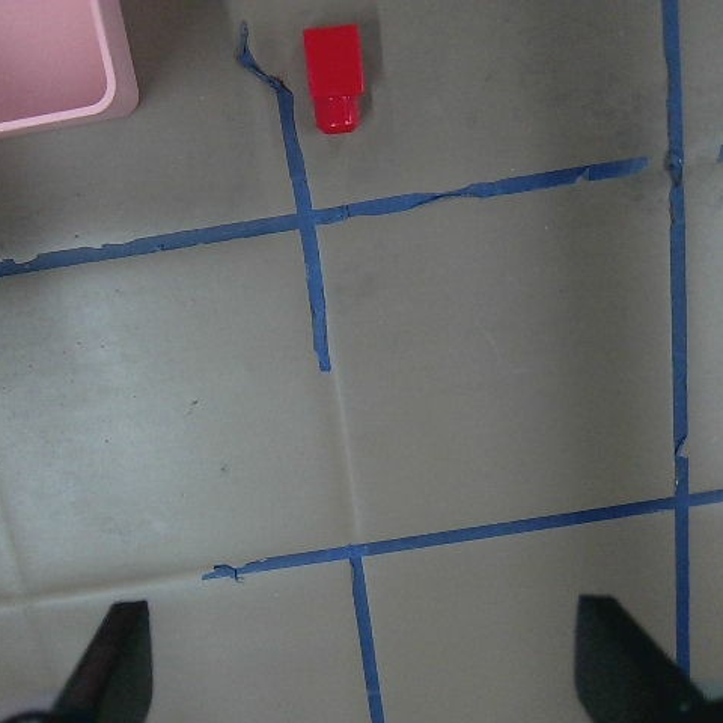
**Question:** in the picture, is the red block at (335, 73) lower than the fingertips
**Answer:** No.

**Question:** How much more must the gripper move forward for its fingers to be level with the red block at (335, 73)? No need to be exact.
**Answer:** 0.27 metres forward.

